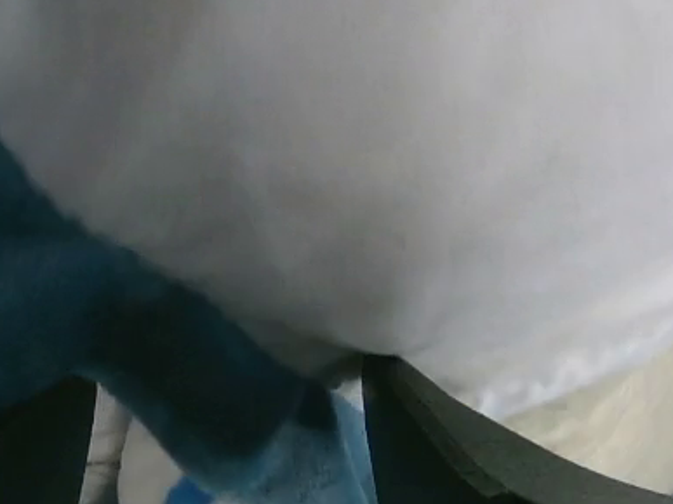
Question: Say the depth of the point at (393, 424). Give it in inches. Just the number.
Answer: 4.5

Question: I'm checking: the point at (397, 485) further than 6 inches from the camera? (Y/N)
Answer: N

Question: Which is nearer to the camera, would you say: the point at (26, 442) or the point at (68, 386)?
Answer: point at (26, 442)

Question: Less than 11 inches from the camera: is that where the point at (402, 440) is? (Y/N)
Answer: Y

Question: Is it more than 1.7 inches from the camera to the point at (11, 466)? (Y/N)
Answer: Y

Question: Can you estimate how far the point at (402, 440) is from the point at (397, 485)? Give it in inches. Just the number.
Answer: 0.5

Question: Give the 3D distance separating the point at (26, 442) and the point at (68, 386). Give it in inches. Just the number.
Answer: 1.0

